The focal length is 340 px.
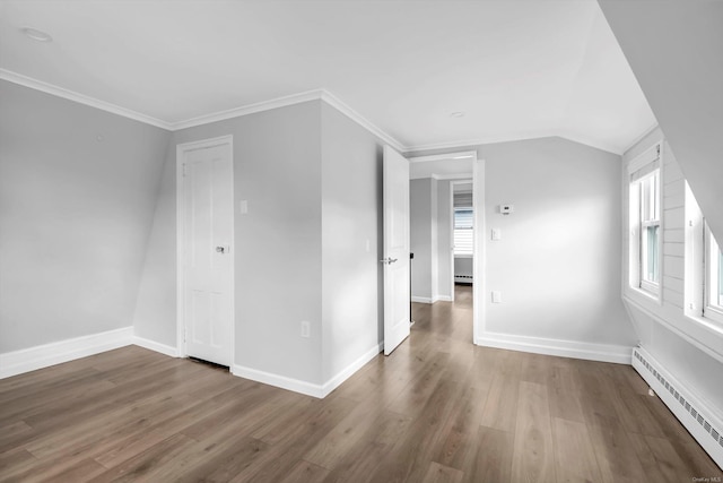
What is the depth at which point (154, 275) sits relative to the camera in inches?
147

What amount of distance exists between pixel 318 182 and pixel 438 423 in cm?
193

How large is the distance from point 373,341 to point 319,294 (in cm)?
117

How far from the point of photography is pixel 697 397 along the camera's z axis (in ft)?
7.00

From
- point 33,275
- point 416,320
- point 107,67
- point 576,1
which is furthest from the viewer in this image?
point 416,320

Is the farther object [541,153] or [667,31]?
[541,153]

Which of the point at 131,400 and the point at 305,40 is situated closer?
the point at 305,40

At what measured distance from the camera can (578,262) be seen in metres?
3.52

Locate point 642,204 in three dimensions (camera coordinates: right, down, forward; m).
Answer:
(2.50, -0.33, 3.04)

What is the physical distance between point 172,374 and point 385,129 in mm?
3146

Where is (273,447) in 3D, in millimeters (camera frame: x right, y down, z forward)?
(-528, 1241, 2061)

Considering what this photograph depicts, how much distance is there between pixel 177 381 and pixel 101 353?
51.8 inches

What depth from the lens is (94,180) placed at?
3131mm

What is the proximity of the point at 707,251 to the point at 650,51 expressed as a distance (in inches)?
58.9

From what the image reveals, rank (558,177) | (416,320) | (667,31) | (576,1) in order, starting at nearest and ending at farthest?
(667,31) → (576,1) → (558,177) → (416,320)

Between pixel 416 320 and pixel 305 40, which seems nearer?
pixel 305 40

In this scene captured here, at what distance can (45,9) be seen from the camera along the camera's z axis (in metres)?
1.72

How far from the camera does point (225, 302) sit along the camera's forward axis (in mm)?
3168

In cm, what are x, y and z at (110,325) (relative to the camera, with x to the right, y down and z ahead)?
(-272, 91, 370)

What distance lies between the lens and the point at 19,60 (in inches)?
88.4

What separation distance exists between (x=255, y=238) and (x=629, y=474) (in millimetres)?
2897

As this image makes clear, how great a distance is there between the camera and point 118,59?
7.24 feet

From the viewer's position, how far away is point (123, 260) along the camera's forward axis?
3609 millimetres
